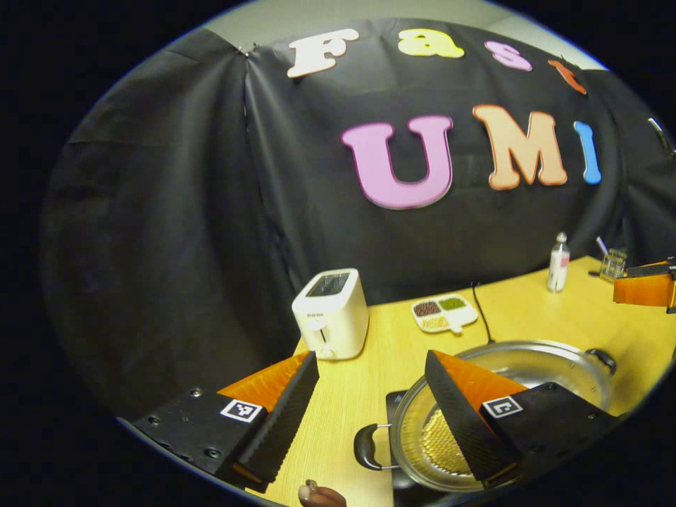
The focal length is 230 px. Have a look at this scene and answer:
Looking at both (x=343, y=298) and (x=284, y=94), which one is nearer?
(x=343, y=298)

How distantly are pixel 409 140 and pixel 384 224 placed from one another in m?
0.295

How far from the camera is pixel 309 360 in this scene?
0.125 meters

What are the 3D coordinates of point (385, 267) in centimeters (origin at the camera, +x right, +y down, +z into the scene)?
(14.8, 5.1, 69.0)

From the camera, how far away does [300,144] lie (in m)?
0.630

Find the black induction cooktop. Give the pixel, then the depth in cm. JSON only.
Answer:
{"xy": [393, 399], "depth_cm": 25.8}

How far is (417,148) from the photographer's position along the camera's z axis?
0.545m

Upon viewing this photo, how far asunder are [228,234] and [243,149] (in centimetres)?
33.1

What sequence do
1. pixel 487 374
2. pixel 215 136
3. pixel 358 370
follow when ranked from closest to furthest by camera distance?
pixel 487 374, pixel 358 370, pixel 215 136

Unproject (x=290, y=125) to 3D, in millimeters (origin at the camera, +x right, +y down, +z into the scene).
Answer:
(-170, -468, 613)

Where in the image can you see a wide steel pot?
(537, 366)

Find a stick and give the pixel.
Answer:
(602, 246)

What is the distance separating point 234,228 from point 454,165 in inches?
24.86

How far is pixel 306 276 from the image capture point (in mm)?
719

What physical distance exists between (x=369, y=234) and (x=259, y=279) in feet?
1.162

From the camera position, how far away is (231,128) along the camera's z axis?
1.770 ft

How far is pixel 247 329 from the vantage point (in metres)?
0.493

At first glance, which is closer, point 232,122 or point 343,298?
point 343,298

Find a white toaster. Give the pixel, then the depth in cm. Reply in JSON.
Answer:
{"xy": [332, 311], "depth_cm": 41.6}

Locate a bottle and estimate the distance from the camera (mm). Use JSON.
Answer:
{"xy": [559, 262], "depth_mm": 393}

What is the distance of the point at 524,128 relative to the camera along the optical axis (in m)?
0.407

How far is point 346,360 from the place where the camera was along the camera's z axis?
1.432 ft
